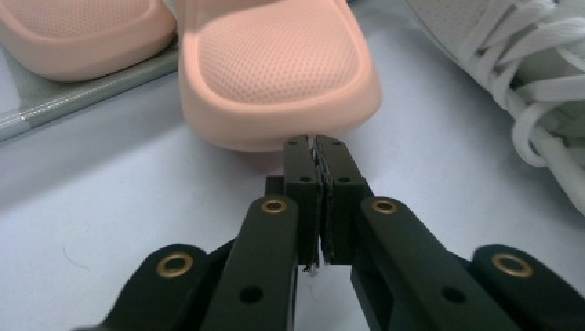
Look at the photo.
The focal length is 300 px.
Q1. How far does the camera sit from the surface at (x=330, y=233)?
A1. That's 8.2 centimeters.

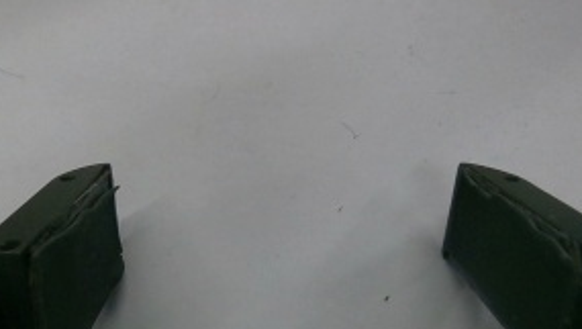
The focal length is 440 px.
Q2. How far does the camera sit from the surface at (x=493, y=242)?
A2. That's 8.0 centimeters.

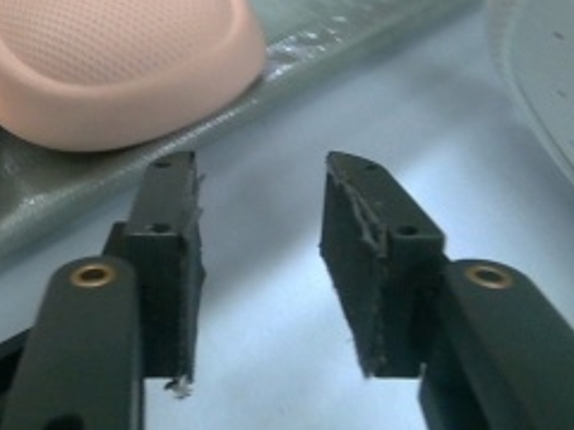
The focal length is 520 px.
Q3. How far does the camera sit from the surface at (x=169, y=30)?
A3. That's 13.7 centimeters.

